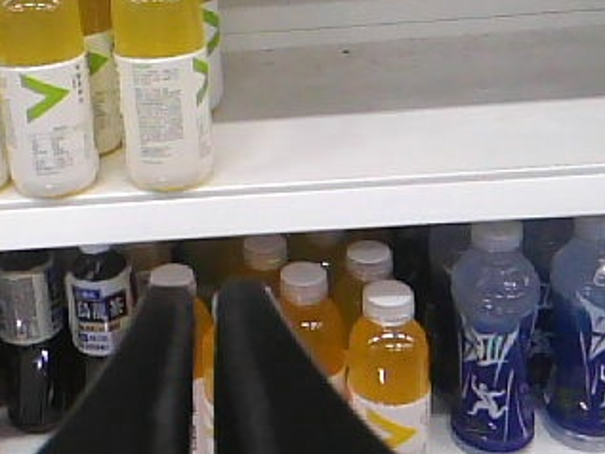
What is the distance between the camera and the point at column 130, row 197? (in metres) Answer: The point at column 130, row 197 lies at roughly 0.676 m from the camera.
Say the depth of the point at column 365, row 376. (in metres) Answer: The point at column 365, row 376 appears at a camera distance of 0.782 m.
What distance is the point at column 485, row 33 from the camera at? (in metres) Answer: The distance between the camera and the point at column 485, row 33 comes out to 0.983 m.
What is the range offset of the point at column 262, row 84 behind the point at column 495, row 161? (in metres) Answer: How much farther the point at column 262, row 84 is than the point at column 495, row 161 from the camera: 0.164 m.
What is the distance between the camera and the point at column 436, row 346? (in metres) Answer: The distance from the camera to the point at column 436, row 346 is 0.908 m.
Give me the depth of the point at column 35, row 48. (in metres) Answer: As far as I can tell, the point at column 35, row 48 is 0.616 m from the camera.
How much distance lies between the point at column 365, row 376 and the point at column 130, row 197, point to point? (in metres) Answer: The direct distance between the point at column 365, row 376 and the point at column 130, row 197 works out to 0.245 m.
